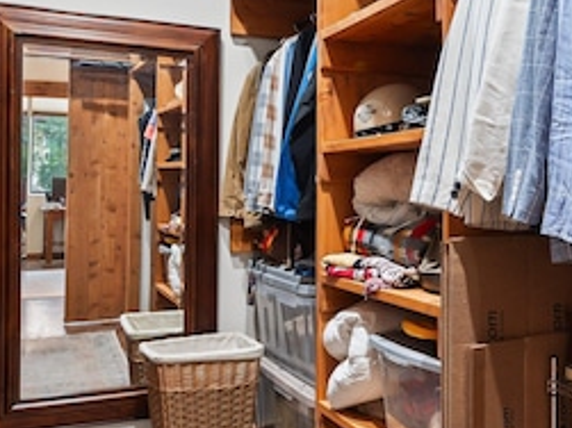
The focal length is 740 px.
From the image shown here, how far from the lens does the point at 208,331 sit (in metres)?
3.11

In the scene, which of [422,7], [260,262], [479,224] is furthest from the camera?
[260,262]

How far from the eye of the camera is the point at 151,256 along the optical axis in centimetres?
312

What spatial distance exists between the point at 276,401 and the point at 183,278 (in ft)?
2.20

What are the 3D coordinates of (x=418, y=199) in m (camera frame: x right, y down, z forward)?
(0.28, -0.03, 1.55)

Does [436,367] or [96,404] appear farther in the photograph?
[96,404]

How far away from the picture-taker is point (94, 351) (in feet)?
10.00

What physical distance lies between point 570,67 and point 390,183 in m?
0.91

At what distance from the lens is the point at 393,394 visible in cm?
195

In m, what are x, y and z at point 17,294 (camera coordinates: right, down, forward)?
(-0.97, 0.30, 2.95)

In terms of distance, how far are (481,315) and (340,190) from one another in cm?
90

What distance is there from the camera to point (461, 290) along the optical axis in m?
1.48

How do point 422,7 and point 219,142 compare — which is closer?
point 422,7

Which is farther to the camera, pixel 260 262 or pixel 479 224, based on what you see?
pixel 260 262

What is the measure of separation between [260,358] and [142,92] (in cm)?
115

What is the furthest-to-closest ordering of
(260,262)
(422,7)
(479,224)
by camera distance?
(260,262)
(422,7)
(479,224)

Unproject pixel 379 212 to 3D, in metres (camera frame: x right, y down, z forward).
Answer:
(0.28, 0.00, 2.16)

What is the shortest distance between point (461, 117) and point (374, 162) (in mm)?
818

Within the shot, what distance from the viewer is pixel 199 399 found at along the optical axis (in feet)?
8.69

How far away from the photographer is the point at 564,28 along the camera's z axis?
1.27m

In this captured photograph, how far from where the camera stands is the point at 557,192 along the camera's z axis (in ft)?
4.10

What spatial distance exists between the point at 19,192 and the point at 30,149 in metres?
0.17

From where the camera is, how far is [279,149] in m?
2.59
